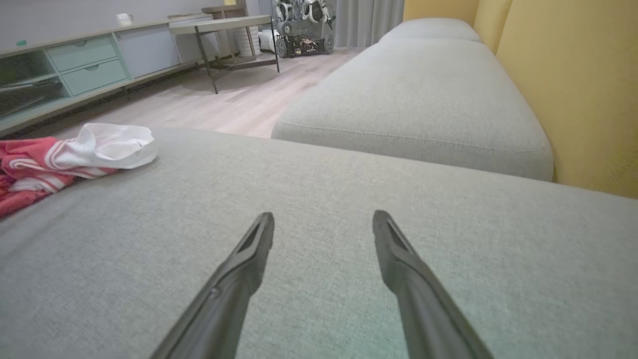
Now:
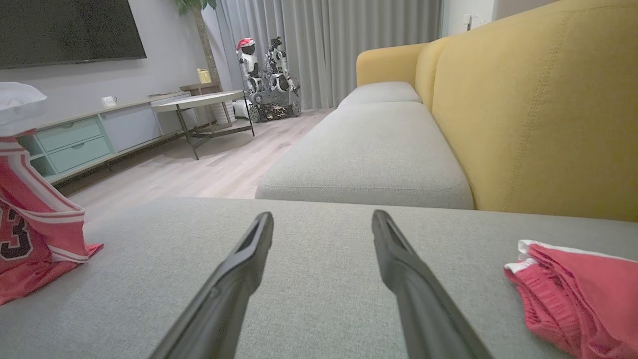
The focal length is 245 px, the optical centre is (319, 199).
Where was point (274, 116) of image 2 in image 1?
[303, 52]
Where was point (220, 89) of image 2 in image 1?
[245, 13]
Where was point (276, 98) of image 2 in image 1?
[307, 30]
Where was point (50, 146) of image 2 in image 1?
[63, 65]
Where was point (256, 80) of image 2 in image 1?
[286, 6]
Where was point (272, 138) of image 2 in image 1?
[298, 77]
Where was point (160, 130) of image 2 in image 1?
[178, 57]
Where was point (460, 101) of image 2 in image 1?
[554, 37]
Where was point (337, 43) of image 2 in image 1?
out of view
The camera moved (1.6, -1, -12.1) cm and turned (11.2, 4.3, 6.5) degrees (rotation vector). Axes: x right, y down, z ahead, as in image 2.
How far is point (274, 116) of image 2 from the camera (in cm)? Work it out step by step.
Match in image 1: (303, 52)
Lens distortion: small
Corrected for the turn = (303, 52) rotated by (-11.2, -4.3, -6.5) degrees = (274, 113)
Disparity in y = 113 - 116 = -3 px, too small to triangulate
Estimated depth ≈ 329.5 cm
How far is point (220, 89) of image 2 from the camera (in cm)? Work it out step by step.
Match in image 1: (245, 13)
Lens distortion: small
Corrected for the turn = (245, 13) rotated by (-11.2, -4.3, -6.5) degrees = (218, 85)
Disparity in y = 85 - 89 = -4 px, too small to triangulate
Estimated depth ≈ 312.2 cm
